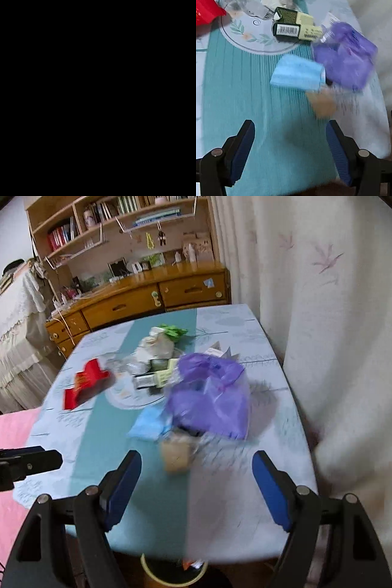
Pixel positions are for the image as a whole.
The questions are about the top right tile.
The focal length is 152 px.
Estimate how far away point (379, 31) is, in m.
0.37
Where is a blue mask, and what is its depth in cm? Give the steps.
Location: (299, 74)
Endpoints: (274, 68), (325, 77)
Apparent size = √((325 − 274)² + (77 − 68)²) = 52 px
Actual size ≈ 9.1 cm
Distance = focal length × actual size / apparent size = 152 × 9.1 / 52 = 26.6 cm
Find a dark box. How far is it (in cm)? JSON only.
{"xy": [289, 27], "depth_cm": 26.4}
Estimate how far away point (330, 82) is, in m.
0.30
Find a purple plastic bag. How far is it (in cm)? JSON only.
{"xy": [345, 57], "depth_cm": 29.8}
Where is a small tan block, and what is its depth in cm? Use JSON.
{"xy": [322, 105], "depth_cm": 25.7}
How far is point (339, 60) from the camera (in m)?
0.30
